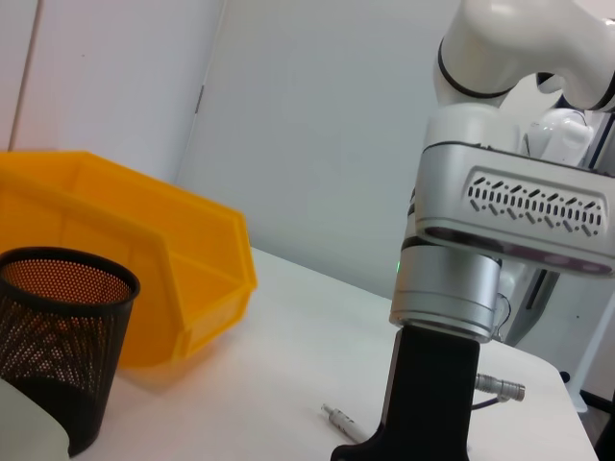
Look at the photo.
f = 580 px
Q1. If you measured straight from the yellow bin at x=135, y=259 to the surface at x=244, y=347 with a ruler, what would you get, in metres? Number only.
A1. 0.169

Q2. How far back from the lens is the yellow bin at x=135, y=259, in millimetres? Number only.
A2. 428

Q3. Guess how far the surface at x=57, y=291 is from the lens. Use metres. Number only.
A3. 0.387

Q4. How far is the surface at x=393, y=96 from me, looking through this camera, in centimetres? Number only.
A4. 82.0

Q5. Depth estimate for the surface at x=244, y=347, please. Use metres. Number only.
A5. 0.555

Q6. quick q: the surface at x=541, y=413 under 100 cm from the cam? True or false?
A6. true

